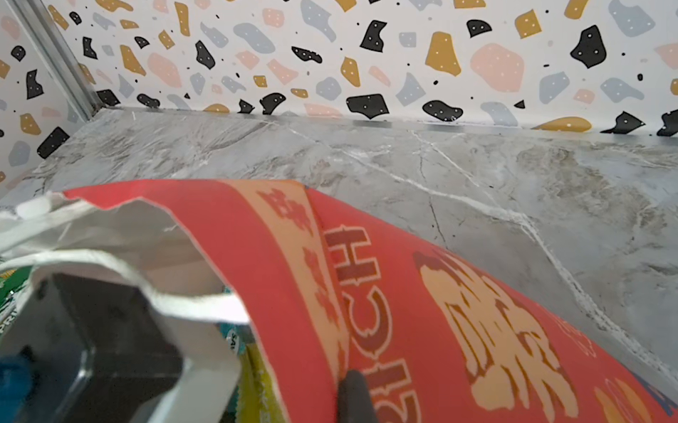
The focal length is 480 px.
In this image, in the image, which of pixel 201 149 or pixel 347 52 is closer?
pixel 347 52

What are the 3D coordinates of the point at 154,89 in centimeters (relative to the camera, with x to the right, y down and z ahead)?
(-30.4, -19.0, 76.6)

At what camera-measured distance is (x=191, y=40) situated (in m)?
0.66

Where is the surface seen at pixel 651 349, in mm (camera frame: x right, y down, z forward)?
(217, 86, 353)

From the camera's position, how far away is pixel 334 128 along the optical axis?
614 millimetres

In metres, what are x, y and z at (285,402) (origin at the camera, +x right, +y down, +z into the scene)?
(-0.008, 0.027, 0.081)

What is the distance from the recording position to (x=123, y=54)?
731 mm

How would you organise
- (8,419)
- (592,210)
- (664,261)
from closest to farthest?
1. (8,419)
2. (664,261)
3. (592,210)

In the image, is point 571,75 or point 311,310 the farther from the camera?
point 571,75

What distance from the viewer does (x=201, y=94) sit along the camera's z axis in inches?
28.83

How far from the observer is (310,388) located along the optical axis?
0.08 metres

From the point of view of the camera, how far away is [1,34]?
2.296 feet

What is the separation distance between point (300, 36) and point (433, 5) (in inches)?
7.07

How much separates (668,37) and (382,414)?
1.613 feet

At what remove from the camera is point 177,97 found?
2.484 feet

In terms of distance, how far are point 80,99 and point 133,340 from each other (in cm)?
84.5

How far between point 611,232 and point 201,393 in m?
0.40

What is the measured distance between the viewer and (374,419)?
85 mm

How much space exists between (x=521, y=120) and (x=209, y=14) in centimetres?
42.3

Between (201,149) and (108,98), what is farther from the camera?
(108,98)

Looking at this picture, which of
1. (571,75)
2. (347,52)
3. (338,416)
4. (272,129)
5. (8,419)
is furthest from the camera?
(272,129)

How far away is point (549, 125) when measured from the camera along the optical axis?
54.5 cm

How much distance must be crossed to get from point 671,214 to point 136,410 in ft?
1.48
